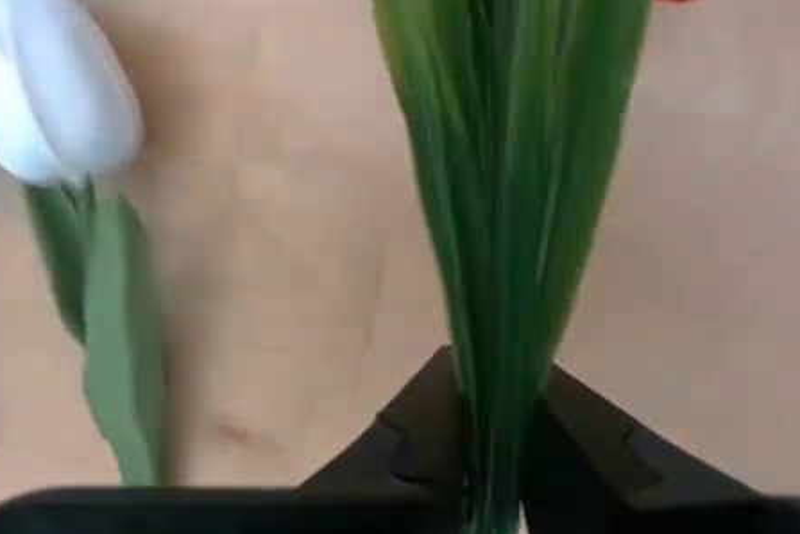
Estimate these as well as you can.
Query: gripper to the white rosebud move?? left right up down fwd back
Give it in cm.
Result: left 9.0 cm; up 4.8 cm; forward 2.6 cm
